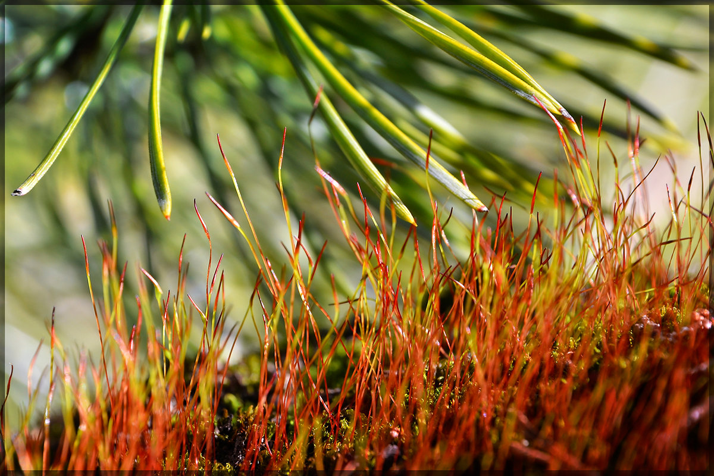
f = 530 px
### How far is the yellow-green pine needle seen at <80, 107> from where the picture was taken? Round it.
It's 2 in away.

